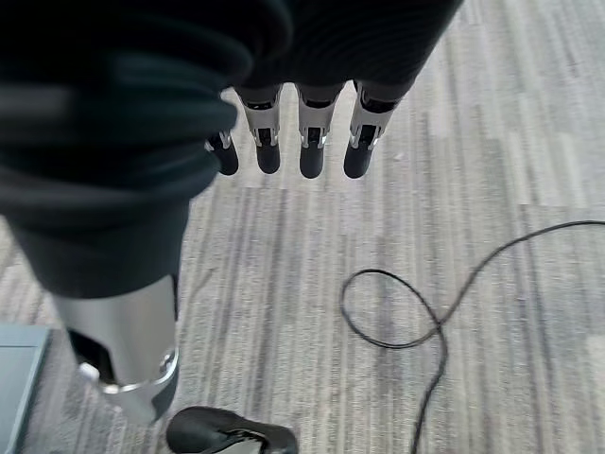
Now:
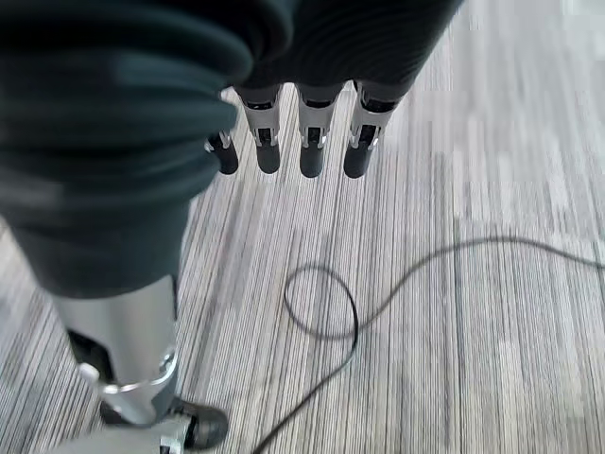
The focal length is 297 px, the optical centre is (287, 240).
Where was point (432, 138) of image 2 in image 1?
[482, 123]
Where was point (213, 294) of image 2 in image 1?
[267, 309]
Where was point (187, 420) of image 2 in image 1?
[257, 445]
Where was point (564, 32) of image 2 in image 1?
out of view
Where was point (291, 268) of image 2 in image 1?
[345, 275]
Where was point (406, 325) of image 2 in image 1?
[481, 328]
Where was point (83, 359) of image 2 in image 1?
on the gripper
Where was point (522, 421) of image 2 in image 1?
out of view
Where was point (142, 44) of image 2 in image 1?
on the gripper
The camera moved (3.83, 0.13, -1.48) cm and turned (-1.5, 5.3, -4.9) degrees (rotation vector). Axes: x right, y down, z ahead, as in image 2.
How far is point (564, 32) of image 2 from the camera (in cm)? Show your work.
In image 1: out of view, so can't triangulate
Depth ≈ 68.9 cm
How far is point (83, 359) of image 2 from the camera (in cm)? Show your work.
In image 1: it moves with the camera, so can't triangulate
Depth ≈ 7.2 cm
